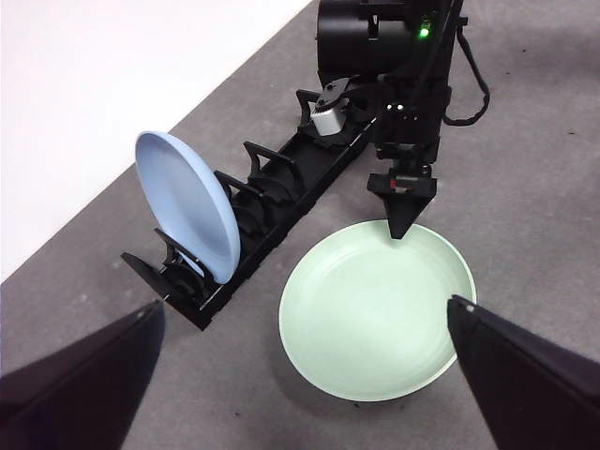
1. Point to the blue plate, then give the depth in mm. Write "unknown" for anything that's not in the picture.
column 183, row 202, 550mm
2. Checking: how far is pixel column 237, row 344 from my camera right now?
It's 488mm away.
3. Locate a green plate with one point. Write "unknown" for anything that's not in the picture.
column 375, row 319
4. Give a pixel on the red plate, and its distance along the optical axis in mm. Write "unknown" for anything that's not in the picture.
unknown
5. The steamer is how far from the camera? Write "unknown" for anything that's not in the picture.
unknown
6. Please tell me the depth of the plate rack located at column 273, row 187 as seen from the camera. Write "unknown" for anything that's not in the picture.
It's 593mm away.
